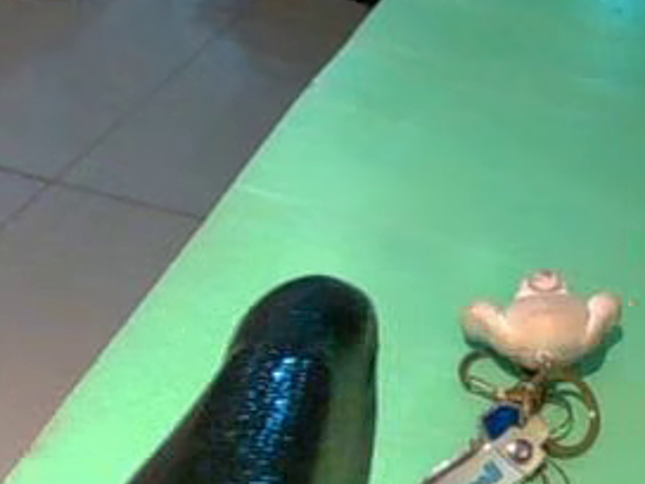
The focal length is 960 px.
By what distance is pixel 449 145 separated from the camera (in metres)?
0.417

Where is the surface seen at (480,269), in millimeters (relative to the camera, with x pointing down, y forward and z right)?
(10, 354, 59)

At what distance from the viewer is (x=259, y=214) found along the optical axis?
1.259 ft

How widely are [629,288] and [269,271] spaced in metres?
0.133

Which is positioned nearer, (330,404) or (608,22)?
(330,404)

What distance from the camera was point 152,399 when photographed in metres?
0.315

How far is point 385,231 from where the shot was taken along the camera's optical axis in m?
0.373

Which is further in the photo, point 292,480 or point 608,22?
point 608,22

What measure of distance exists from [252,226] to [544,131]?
5.53 inches

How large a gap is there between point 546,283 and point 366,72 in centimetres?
17.8

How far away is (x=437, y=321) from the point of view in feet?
1.097

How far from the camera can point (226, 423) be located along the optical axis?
7.1 cm

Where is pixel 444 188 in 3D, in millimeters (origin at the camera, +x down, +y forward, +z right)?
(-22, 393, 51)

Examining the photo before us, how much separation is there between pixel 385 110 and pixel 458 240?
94 mm

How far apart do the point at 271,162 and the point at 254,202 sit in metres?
0.027

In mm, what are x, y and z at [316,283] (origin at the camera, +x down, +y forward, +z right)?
(4, 99, 0)

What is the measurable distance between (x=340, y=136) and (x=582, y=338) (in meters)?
0.160

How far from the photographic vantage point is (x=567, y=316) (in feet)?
1.005

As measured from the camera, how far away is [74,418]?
0.311 m

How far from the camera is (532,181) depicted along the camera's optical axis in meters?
0.396
